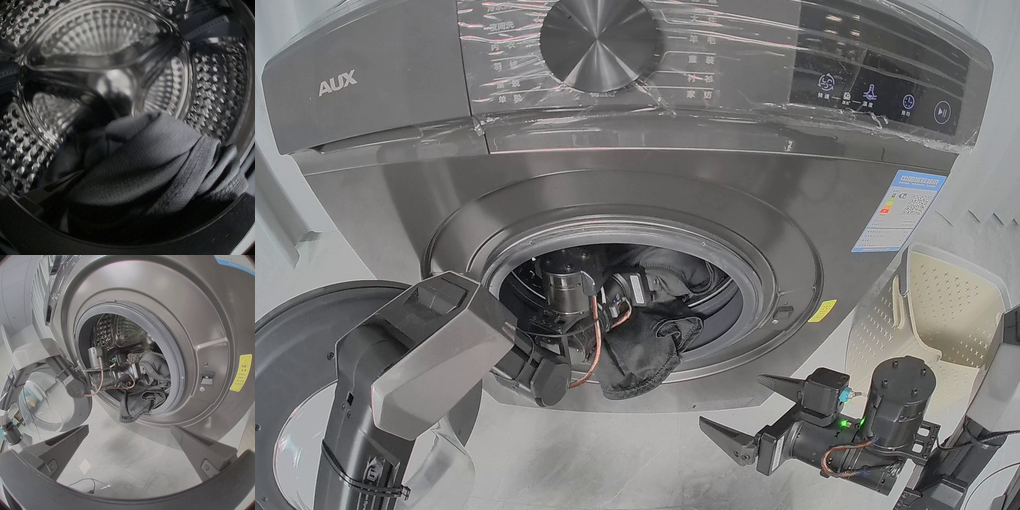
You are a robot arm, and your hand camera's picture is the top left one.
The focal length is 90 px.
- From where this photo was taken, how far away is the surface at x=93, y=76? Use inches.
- Looks like 6.0in.
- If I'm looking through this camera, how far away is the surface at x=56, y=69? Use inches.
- It's 5.1in away.
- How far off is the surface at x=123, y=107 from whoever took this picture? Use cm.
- Depth: 19.2cm.
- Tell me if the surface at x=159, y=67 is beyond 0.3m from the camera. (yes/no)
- no
